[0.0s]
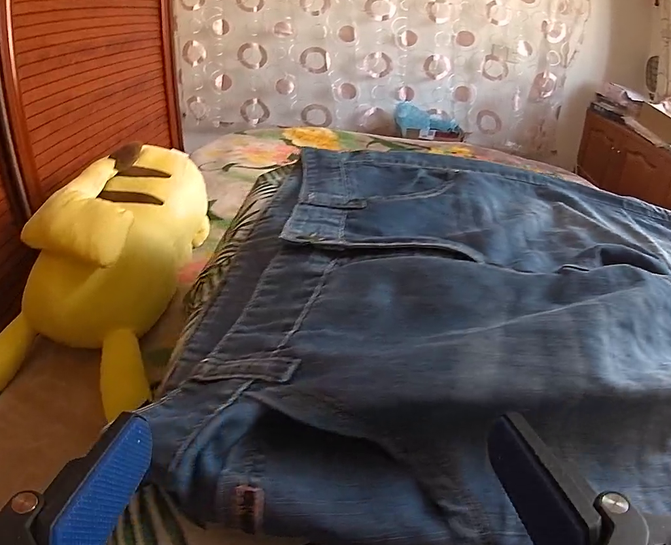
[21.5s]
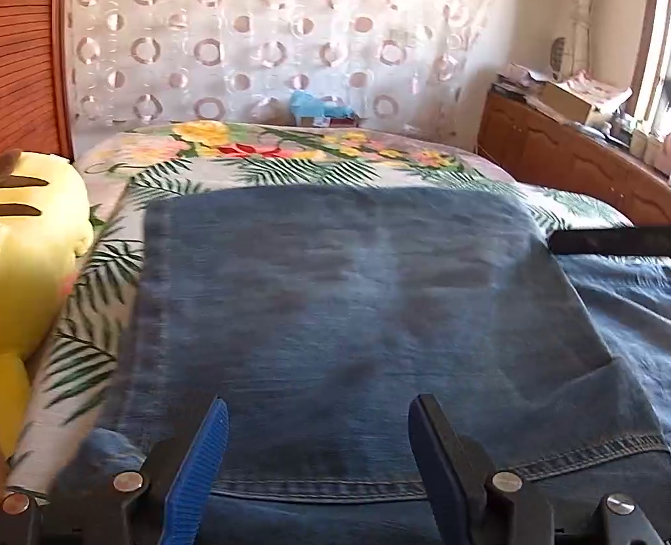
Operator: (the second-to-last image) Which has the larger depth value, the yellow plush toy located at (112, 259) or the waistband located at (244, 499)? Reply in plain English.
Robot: I think the yellow plush toy.
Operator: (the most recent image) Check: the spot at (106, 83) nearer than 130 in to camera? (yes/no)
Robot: yes
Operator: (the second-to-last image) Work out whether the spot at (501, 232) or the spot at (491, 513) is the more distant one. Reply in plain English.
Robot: That's the spot at (501, 232).
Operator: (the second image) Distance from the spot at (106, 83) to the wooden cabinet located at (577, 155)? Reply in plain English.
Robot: Roughly 86.9 in in a straight line.
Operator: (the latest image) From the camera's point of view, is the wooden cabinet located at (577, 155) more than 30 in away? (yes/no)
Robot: yes
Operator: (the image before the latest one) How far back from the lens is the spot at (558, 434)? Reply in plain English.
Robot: Estimated at 6.0 in.
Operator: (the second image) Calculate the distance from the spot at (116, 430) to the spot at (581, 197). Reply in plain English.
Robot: Around 25.3 in.
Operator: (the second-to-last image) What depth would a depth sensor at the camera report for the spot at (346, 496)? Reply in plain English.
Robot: About 5.3 in from the camera.
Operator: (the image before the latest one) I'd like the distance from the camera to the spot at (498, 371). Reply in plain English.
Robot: Depth: 6.2 in.
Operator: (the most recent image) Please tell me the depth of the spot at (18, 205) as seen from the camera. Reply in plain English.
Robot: Roughly 16.5 in from the viewpoint.
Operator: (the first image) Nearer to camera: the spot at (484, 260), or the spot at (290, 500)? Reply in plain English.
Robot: Should be the spot at (290, 500).
